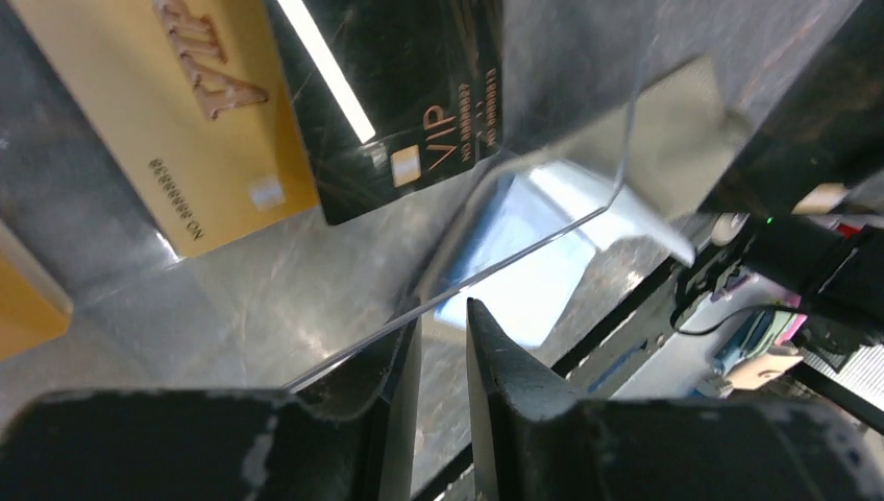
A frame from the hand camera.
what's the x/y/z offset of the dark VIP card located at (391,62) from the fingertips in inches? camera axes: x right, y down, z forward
(-0.5, -2.6, -1.4)
